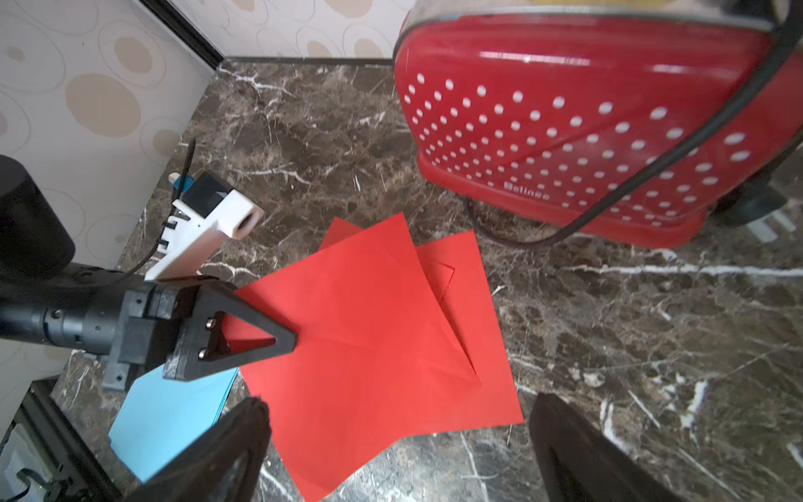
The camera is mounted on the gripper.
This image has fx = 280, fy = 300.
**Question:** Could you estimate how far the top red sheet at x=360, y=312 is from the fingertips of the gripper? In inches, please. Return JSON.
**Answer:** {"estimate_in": 6.0}

